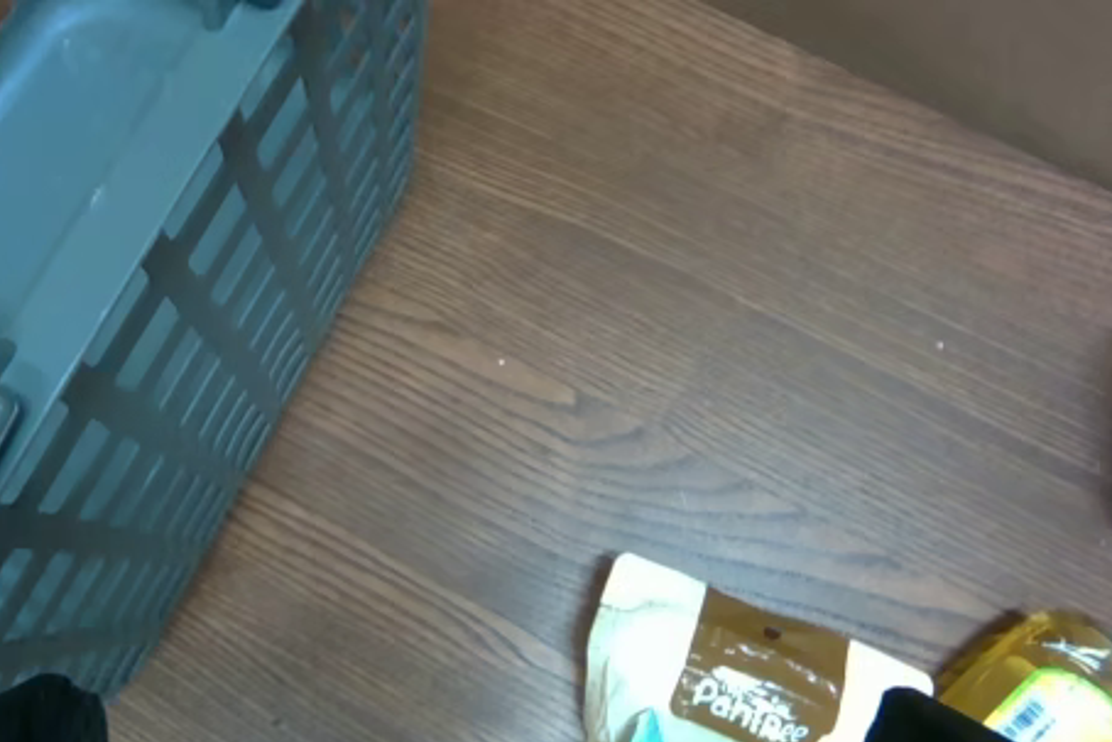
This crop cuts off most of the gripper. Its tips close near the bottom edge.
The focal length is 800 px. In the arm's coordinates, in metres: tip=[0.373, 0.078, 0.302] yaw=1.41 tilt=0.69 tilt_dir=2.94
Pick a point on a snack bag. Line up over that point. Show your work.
Snack bag: at (753, 689)
Going straight down, the gripper lands at: (450, 651)
Offset right in the image: about 0.134 m
Offset up in the image: about -0.014 m
Image right, in the arm's axes = (cos(yaw), sin(yaw)) = (cos(1.41), sin(1.41)) = (0.160, 0.987)
Image up, in the arm's axes = (-sin(yaw), cos(yaw)) = (-0.987, 0.160)
Move = offset right * image right + offset up * image up = 0.134 * (0.160, 0.987) + (-0.014) * (-0.987, 0.160) = (0.035, 0.130) m
Target = tip + move = (0.373, 0.078) + (0.035, 0.130) = (0.408, 0.208) m
Distance to move = sqrt(0.035^2 + 0.130^2) = 0.135 m
Lined up to begin with (within 0.02 m)? 0.135 >= 0.02, so no
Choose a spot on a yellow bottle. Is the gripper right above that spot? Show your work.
Yellow bottle: at (1051, 686)
Going straight down, the gripper lands at: (450, 651)
Offset right in the image: about 0.271 m
Offset up in the image: about -0.013 m
Image right, in the arm's axes = (cos(yaw), sin(yaw)) = (cos(1.41), sin(1.41)) = (0.160, 0.987)
Image up, in the arm's axes = (-sin(yaw), cos(yaw)) = (-0.987, 0.160)
Move = offset right * image right + offset up * image up = 0.271 * (0.160, 0.987) + (-0.013) * (-0.987, 0.160) = (0.056, 0.265) m
Target = tip + move = (0.373, 0.078) + (0.056, 0.265) = (0.429, 0.343) m
Distance to move = sqrt(0.056^2 + 0.265^2) = 0.271 m
Lined up (within 0.02 m)? 0.271 >= 0.02, so no
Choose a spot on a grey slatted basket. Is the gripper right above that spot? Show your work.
Grey slatted basket: at (45, 197)
Going straight down, the gripper lands at: (450, 651)
Offset right in the image: about -0.220 m
Offset up in the image: about 0.232 m
Image right, in the arm's axes = (cos(yaw), sin(yaw)) = (cos(1.41), sin(1.41)) = (0.160, 0.987)
Image up, in the arm's axes = (-sin(yaw), cos(yaw)) = (-0.987, 0.160)
Move = offset right * image right + offset up * image up = -0.220 * (0.160, 0.987) + 0.232 * (-0.987, 0.160) = (-0.264, -0.180) m
Target = tip + move = (0.373, 0.078) + (-0.264, -0.180) = (0.109, -0.102) m
Distance to move = sqrt((-0.264)^2 + (-0.180)^2) = 0.320 m
Lined up (within 0.02 m)? 0.320 >= 0.02, so no
